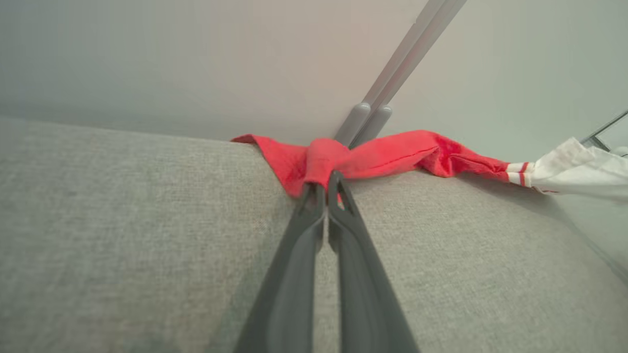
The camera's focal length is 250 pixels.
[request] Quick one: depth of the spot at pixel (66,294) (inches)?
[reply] 3.1 in
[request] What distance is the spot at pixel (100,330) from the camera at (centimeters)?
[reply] 7.7 cm
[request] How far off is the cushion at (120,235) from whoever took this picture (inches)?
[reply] 3.8 in
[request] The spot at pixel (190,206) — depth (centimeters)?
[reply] 11.7 cm
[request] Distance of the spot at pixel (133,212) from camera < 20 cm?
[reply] Yes
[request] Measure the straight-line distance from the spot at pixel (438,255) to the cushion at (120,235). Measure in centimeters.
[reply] 17.1 cm
